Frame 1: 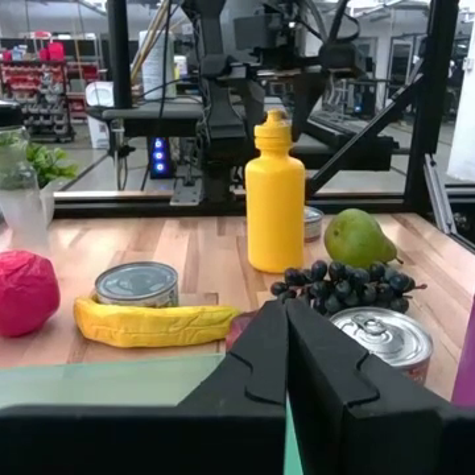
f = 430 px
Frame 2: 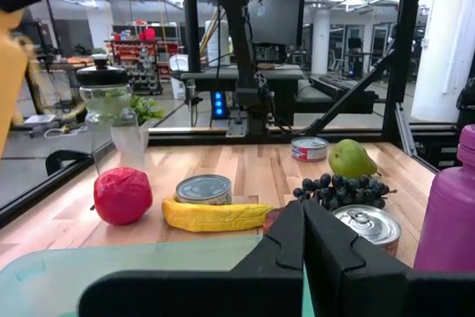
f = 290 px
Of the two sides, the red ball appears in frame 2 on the left.
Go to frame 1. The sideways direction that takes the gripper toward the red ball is left.
